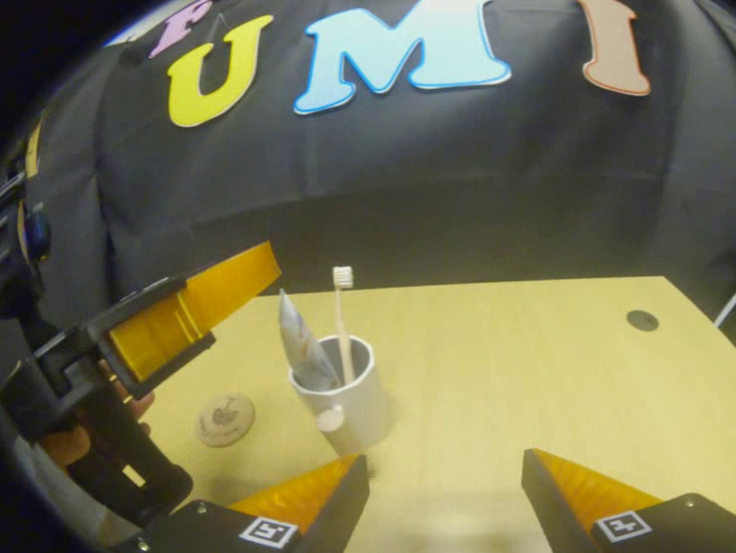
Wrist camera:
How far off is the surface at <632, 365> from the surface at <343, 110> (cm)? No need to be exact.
61
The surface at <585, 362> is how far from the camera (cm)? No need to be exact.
31
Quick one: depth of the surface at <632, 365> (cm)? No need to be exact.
28
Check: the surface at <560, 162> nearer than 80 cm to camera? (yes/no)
Yes.
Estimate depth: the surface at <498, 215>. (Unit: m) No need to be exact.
0.48
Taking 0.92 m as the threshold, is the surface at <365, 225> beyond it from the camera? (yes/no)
No.
